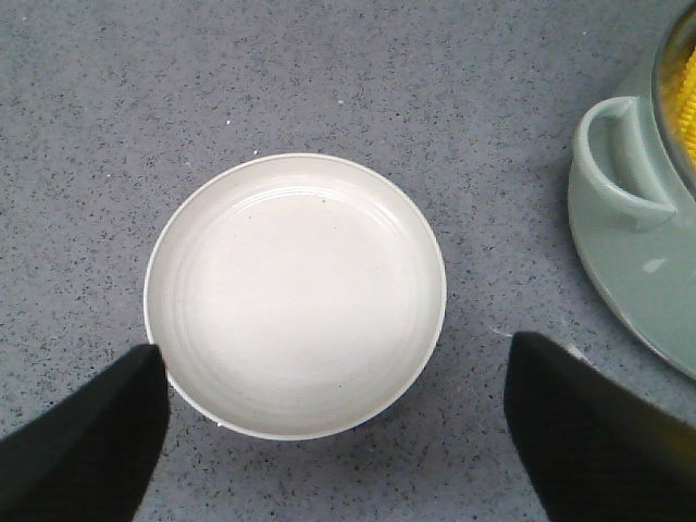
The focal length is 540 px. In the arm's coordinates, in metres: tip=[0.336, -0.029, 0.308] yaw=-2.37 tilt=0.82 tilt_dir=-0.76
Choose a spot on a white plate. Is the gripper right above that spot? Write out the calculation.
White plate: at (296, 293)
Spot straight below the gripper: (339, 451)
Error right in the picture: about -0.030 m
Error up in the picture: about 0.100 m
Picture right, in the arm's axes = (cos(yaw), sin(yaw)) = (cos(-2.37), sin(-2.37)) = (-0.717, -0.697)
Picture up, in the arm's axes = (-sin(yaw), cos(yaw)) = (0.697, -0.717)
Move = error right * picture right + error up * picture up = -0.030 * (-0.717, -0.697) + 0.100 * (0.697, -0.717) = (0.091, -0.051) m
Target = tip + move = (0.336, -0.029) + (0.091, -0.051) = (0.427, -0.080) m
Length of the move = sqrt(0.091^2 + (-0.051)^2) = 0.104 m
Lined up (within 0.02 m)? 0.104 >= 0.02, so no
